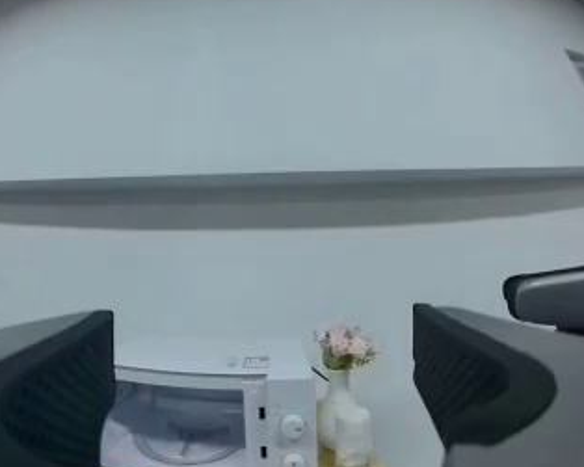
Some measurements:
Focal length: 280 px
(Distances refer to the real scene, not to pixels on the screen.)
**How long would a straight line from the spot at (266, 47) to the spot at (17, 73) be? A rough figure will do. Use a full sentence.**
The actual distance between the spot at (266, 47) and the spot at (17, 73) is close to 132 cm.

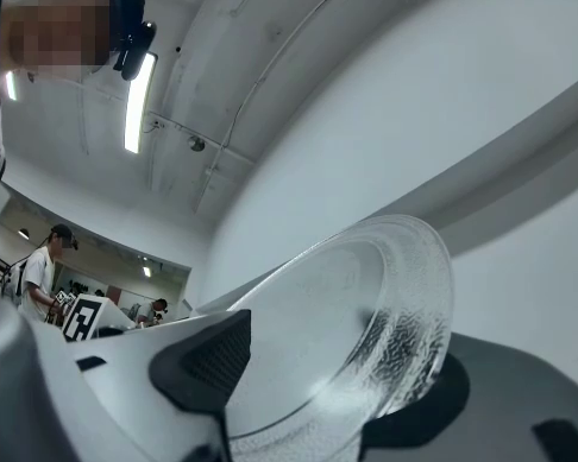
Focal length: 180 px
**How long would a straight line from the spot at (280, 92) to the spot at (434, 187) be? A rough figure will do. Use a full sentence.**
The actual distance between the spot at (280, 92) and the spot at (434, 187) is close to 172 cm.

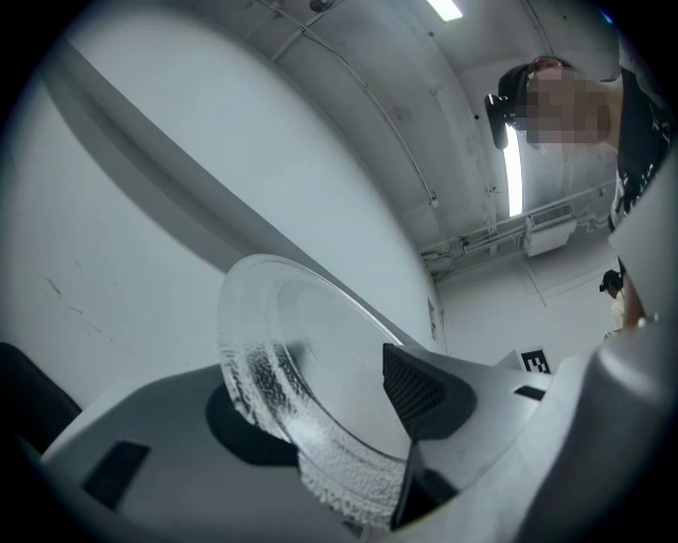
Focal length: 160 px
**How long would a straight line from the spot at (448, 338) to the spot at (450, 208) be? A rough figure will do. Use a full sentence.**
The actual distance between the spot at (448, 338) and the spot at (450, 208) is close to 203 cm.

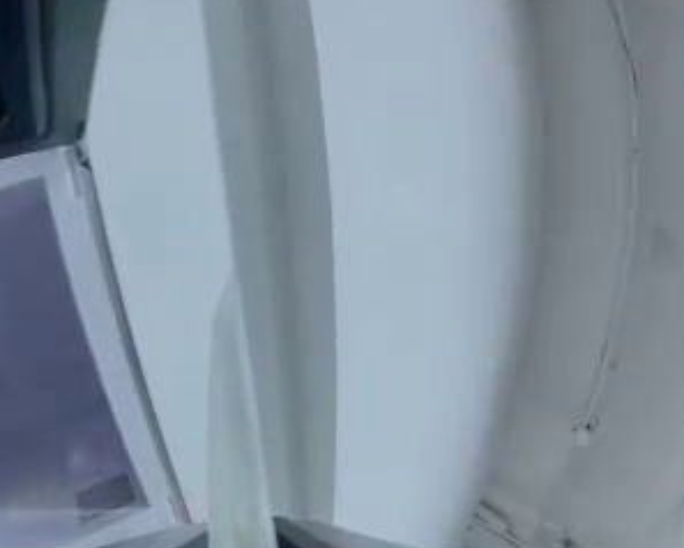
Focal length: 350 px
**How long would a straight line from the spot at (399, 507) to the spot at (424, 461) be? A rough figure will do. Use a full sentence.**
The actual distance between the spot at (399, 507) and the spot at (424, 461) is close to 22 cm.

